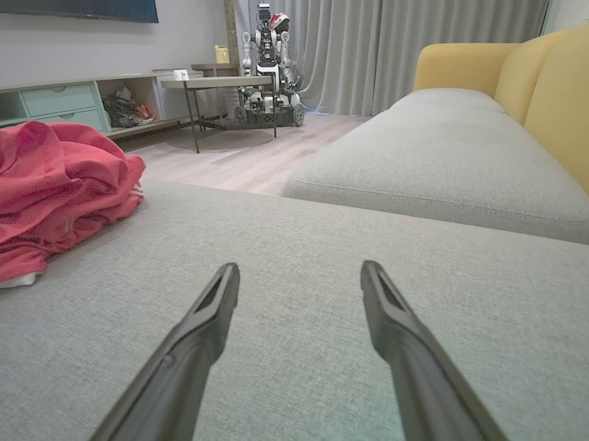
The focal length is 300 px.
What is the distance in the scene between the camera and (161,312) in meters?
0.204

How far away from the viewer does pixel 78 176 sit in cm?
29.4

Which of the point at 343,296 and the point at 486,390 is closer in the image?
the point at 486,390

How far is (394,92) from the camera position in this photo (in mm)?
3429

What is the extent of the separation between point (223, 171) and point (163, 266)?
160.3 centimetres

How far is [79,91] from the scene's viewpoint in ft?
6.242

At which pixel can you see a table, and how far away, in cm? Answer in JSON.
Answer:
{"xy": [215, 82], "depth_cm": 201.6}

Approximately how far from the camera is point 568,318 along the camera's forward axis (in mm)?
185

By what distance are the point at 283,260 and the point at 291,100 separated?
3.078m

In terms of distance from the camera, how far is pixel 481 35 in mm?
2906

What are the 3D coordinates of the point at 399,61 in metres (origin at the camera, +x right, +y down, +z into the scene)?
(1.106, -1.670, 3.298)

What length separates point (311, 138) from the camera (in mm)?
2529

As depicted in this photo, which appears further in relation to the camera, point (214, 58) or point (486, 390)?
point (214, 58)

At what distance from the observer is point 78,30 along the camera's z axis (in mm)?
2122

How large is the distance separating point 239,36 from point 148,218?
11.821 ft

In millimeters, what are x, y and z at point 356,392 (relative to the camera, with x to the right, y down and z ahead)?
(31, 87, 146)

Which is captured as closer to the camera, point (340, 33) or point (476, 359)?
point (476, 359)

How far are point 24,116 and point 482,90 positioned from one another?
2.967 m
